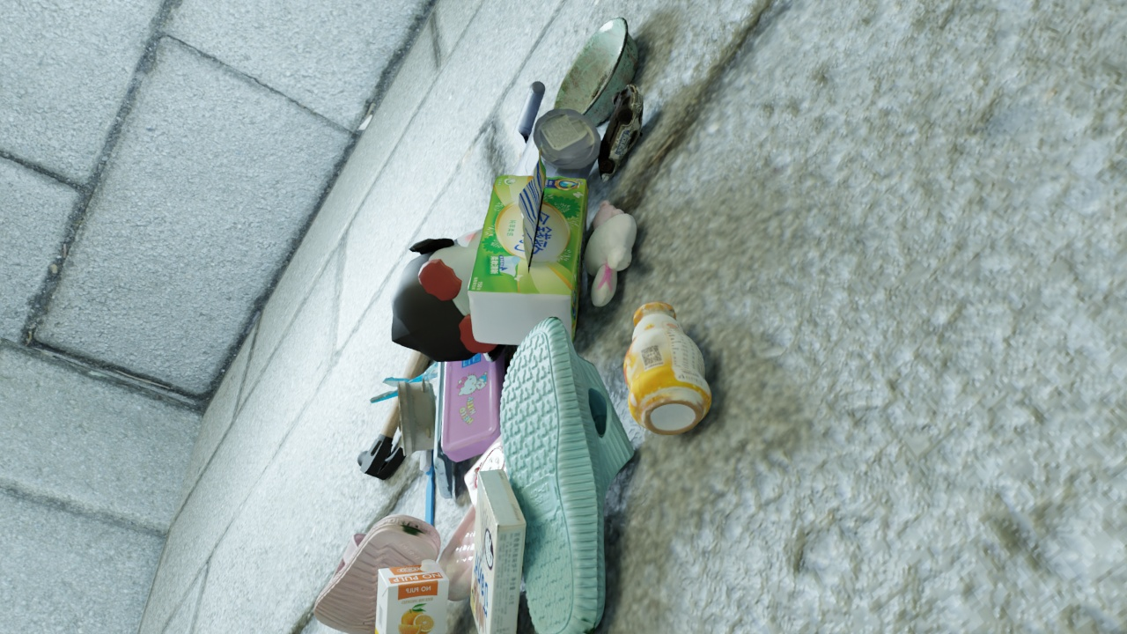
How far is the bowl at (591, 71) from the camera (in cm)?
103.1
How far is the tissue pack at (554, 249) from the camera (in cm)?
82.3
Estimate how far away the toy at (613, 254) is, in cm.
81.6
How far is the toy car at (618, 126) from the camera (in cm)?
91.2
